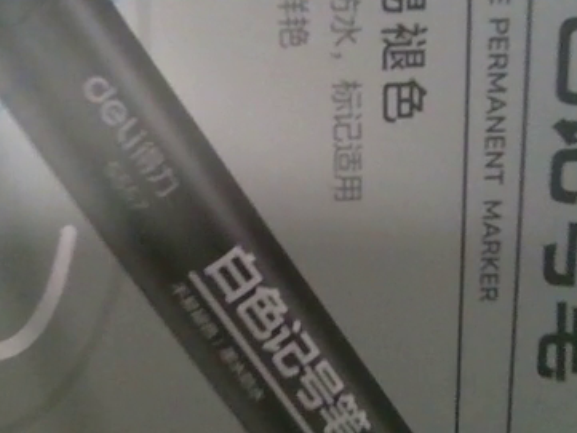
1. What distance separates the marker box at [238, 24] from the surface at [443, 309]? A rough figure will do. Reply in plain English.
It comes to 3 cm.
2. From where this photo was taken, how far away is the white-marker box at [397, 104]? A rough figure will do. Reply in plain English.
Roughly 6 cm from the viewpoint.
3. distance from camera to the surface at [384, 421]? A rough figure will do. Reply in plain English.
The surface at [384, 421] sits about 7 cm away.
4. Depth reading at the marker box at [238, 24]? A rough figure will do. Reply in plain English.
Roughly 5 cm.
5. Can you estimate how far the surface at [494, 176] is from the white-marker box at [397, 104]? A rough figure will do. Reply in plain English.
Approximately 1 cm.
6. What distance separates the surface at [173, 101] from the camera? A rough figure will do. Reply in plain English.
Approximately 6 cm.
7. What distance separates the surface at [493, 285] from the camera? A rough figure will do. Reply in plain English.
That's 6 cm.
